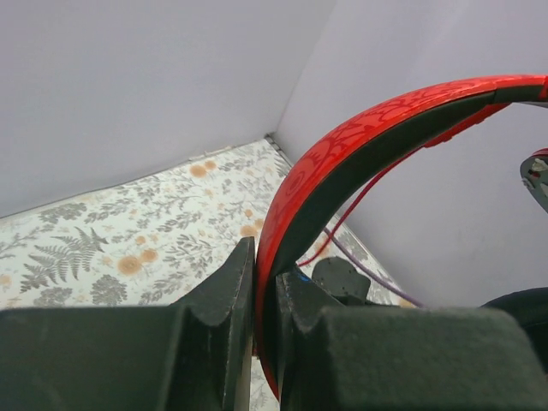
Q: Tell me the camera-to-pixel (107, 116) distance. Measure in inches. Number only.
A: 23.9
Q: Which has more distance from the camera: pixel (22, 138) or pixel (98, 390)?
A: pixel (22, 138)
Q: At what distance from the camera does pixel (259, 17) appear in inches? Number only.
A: 25.7
